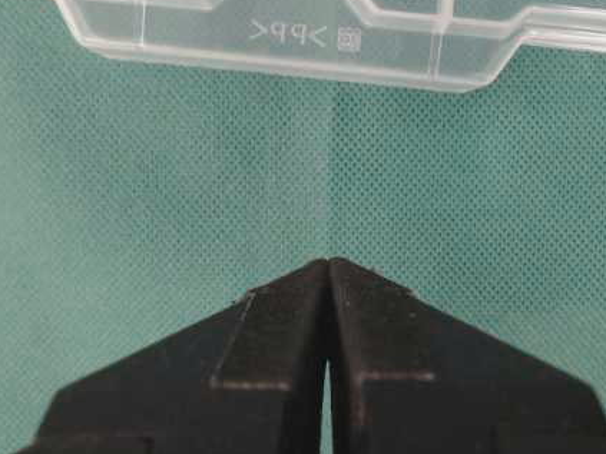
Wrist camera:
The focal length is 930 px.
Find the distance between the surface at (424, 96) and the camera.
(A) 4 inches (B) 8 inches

B

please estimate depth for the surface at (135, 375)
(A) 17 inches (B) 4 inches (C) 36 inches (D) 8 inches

B

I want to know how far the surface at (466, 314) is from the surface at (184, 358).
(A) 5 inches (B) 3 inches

A

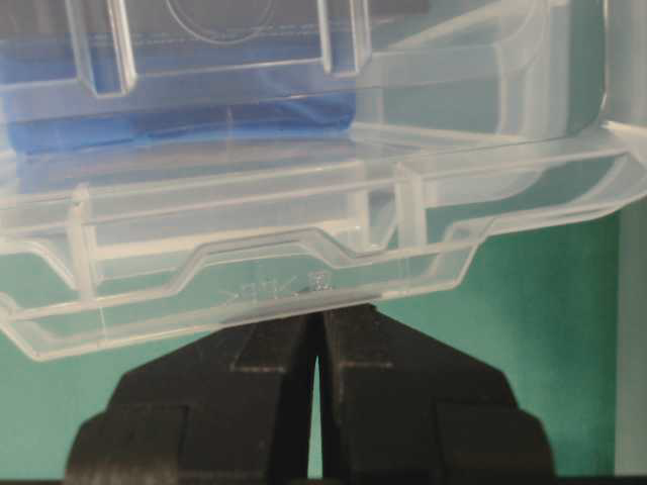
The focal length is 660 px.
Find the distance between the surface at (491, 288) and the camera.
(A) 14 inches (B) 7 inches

A

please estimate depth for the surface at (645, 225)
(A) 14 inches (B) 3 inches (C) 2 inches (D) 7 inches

A

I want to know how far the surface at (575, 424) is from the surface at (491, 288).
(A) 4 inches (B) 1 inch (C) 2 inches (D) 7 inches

A

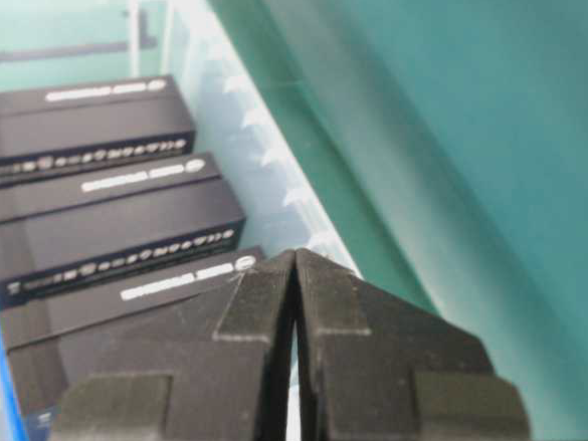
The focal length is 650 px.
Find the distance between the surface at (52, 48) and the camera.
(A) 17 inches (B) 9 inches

A

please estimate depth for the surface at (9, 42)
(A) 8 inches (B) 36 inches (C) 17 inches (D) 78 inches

C

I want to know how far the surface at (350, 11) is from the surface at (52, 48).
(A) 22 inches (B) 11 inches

B

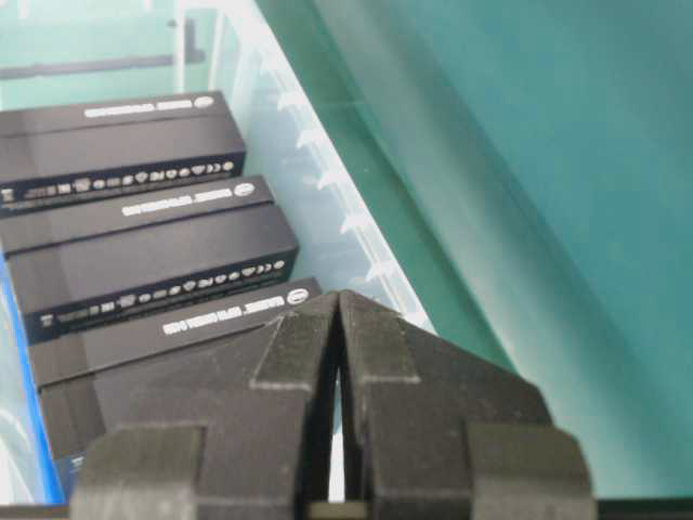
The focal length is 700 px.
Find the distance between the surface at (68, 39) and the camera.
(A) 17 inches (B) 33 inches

A

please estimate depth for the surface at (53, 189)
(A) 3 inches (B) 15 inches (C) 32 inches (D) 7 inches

B

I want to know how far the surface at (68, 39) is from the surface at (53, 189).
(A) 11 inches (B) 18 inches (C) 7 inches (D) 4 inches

D

